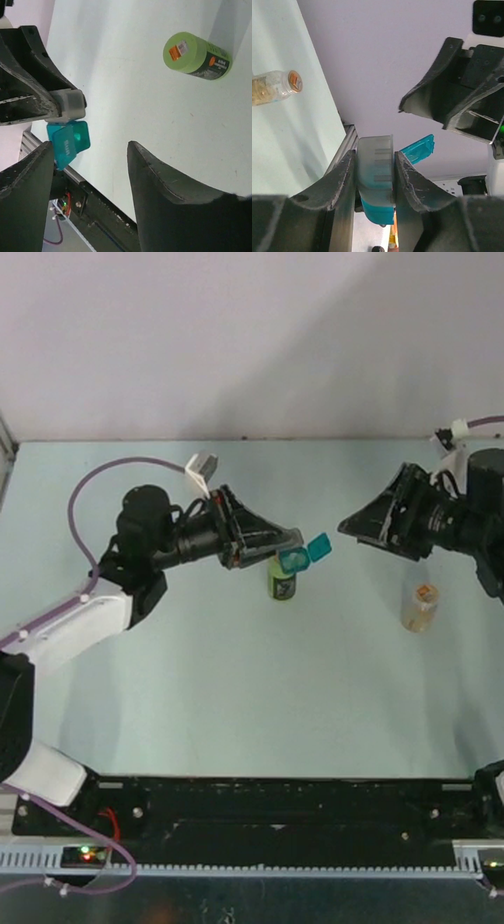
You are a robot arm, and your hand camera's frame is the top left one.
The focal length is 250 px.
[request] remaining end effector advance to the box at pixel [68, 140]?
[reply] 3.2cm
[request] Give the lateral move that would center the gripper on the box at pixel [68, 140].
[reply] Left: 1.9cm
